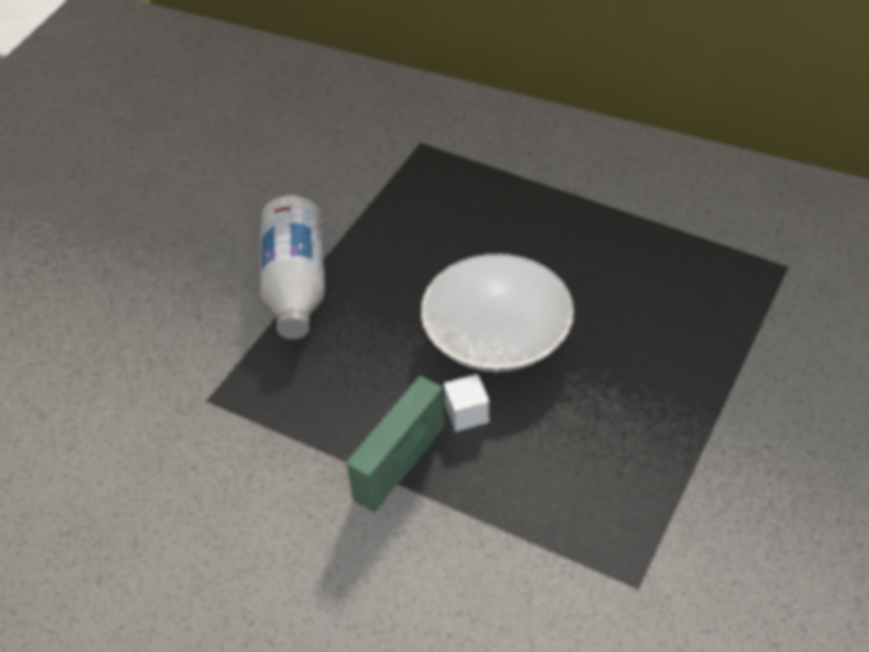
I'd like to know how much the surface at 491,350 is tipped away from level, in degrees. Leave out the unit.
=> 1
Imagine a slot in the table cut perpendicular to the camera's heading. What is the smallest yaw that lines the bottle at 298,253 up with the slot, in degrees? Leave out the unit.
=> 85
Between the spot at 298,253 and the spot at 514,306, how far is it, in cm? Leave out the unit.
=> 22.2
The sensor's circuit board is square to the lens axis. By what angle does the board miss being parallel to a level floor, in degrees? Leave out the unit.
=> 41
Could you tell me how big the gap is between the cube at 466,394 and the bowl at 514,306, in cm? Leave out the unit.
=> 0.7
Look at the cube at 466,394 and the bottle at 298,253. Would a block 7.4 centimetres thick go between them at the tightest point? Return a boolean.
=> True
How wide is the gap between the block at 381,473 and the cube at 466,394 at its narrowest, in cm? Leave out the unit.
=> 0.9
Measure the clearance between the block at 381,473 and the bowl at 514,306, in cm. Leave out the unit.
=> 4.7
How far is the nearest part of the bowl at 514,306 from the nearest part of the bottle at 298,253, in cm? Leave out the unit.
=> 10.3
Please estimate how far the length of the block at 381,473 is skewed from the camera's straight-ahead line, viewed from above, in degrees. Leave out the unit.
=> 37
